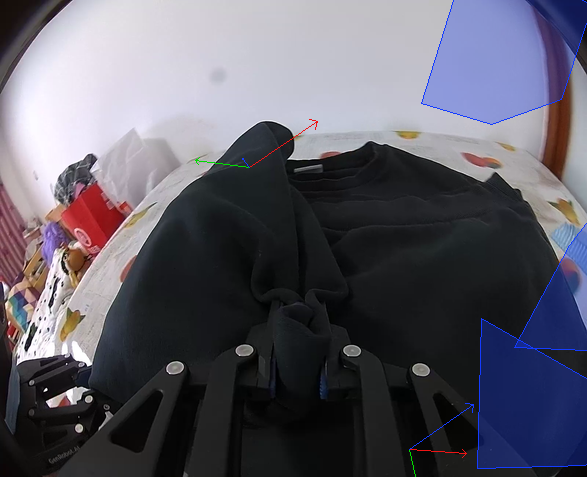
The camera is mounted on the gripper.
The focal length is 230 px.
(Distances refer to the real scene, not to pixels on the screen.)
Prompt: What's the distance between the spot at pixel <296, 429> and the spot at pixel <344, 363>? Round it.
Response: They're about 6 cm apart.

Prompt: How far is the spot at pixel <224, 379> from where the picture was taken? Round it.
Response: About 6 cm.

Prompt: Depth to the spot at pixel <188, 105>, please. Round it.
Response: It's roughly 42 cm from the lens.

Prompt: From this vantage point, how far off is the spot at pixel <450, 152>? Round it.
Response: About 29 cm.

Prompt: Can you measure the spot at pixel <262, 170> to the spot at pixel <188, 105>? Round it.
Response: Around 47 cm.

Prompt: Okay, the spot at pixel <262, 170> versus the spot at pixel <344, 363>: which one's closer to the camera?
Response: The spot at pixel <344, 363>, it seems.

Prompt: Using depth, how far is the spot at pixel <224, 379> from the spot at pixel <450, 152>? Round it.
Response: Best guess: 42 cm.

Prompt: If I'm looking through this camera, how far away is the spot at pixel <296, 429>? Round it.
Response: It's roughly 9 cm from the lens.

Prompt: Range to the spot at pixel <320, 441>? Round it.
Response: The depth is 9 cm.

